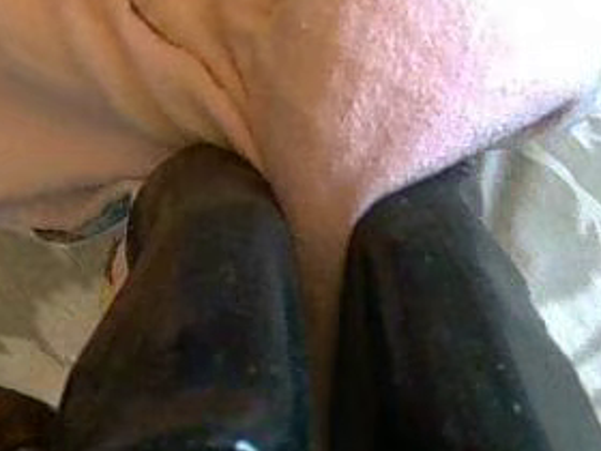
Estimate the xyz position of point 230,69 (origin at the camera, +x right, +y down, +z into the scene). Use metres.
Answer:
(-0.007, -0.015, 0.082)

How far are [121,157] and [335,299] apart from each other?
1.56 inches

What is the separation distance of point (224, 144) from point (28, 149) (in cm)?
3.6

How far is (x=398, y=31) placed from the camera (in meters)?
0.069

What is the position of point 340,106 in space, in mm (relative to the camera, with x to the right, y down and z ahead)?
(3, -10, 70)

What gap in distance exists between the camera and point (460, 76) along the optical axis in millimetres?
71

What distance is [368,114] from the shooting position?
7.0 centimetres

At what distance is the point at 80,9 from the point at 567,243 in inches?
4.98

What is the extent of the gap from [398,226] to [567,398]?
1.8 cm

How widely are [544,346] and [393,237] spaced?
0.014 m

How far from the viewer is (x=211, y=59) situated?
0.084 m

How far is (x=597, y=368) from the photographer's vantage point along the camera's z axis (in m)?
0.185

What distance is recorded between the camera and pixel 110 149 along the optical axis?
100mm

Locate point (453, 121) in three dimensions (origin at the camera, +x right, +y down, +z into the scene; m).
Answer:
(0.013, -0.008, 0.071)

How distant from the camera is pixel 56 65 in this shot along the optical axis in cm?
9.3

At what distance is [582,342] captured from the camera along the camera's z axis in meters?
0.185

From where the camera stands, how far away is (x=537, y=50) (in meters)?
0.075
